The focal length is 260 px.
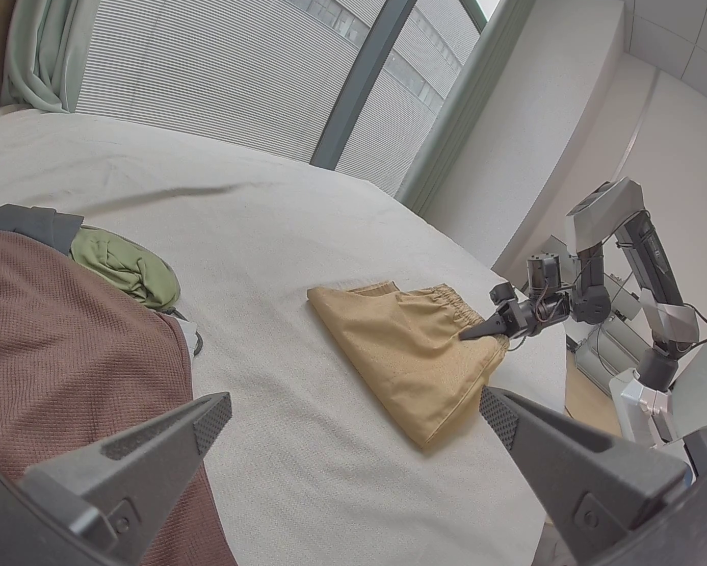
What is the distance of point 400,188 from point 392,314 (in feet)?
5.931

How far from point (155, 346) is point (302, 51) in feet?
4.786

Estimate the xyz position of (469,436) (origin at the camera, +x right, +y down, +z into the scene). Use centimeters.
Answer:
(15.0, 20.1, 30.1)

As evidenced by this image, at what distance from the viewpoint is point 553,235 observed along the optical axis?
2088 millimetres

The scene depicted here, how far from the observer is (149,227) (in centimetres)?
33.3

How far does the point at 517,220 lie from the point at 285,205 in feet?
6.272

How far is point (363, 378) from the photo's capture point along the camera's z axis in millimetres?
314

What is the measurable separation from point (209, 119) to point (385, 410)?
1.315 m

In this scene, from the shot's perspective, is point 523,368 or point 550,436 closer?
point 550,436

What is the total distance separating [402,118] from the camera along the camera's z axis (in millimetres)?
1578

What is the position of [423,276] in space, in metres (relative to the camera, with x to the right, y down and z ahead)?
(0.181, -0.016, 0.674)

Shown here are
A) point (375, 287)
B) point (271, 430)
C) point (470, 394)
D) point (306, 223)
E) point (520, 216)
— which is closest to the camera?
point (271, 430)

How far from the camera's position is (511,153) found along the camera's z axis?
1772 mm

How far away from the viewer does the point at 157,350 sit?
0.182 m

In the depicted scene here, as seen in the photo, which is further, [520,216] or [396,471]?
[520,216]

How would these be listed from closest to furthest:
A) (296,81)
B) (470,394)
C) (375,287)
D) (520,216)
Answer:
(470,394) → (375,287) → (296,81) → (520,216)

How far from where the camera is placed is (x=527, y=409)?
0.073 metres

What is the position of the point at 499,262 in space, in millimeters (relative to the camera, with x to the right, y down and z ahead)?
(1245, -162, 2072)

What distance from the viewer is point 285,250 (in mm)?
469

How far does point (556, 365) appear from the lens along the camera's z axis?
62.3 centimetres

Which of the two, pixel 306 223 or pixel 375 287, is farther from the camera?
pixel 306 223

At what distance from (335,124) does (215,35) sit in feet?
2.622

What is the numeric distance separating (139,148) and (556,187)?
9.425ft
